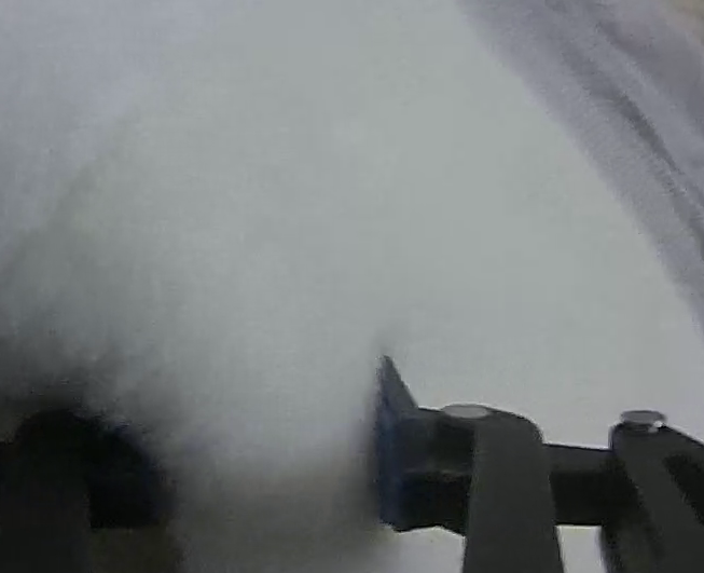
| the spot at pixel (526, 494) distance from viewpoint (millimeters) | 87 |
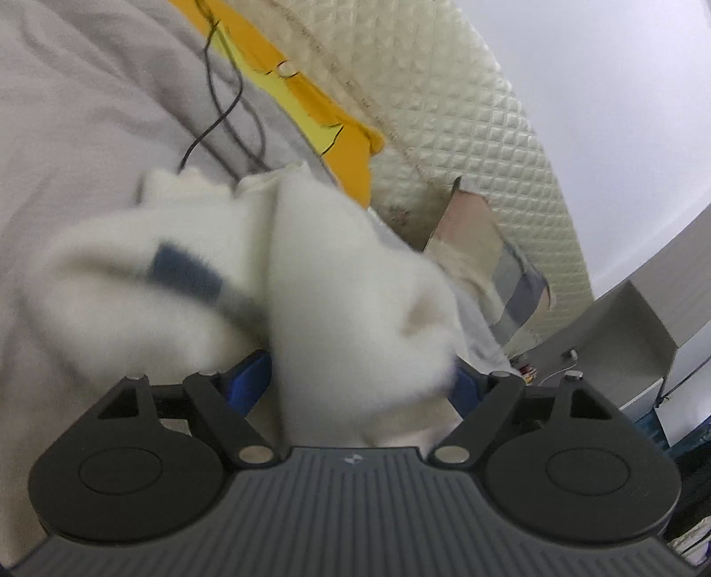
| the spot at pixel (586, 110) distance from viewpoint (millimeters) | 834 |
